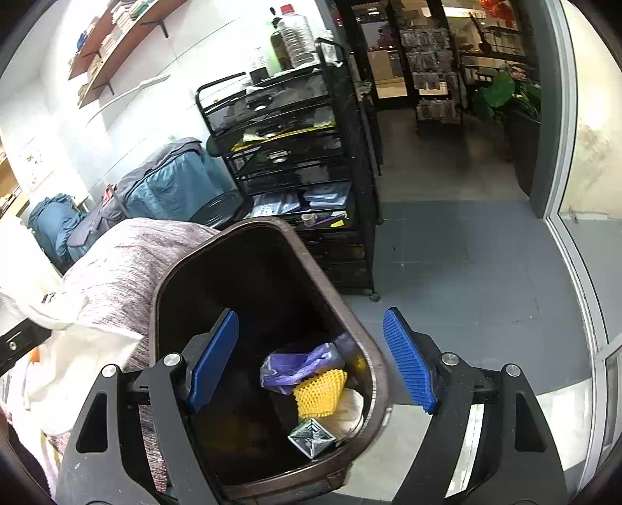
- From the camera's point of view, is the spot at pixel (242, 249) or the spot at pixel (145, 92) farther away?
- My answer is the spot at pixel (145, 92).
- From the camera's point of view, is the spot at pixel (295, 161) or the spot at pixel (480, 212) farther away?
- My answer is the spot at pixel (480, 212).
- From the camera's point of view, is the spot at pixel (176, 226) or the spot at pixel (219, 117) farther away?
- My answer is the spot at pixel (219, 117).
